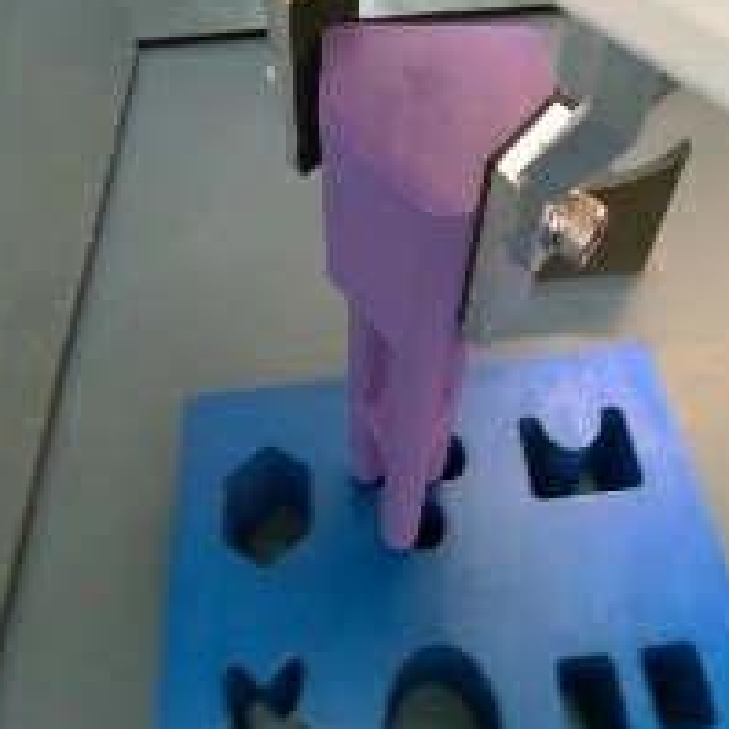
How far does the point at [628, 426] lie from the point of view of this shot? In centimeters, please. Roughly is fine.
approx. 26 cm
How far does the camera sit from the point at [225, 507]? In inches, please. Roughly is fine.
approx. 10 in
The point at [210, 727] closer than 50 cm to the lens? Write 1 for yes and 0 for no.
1
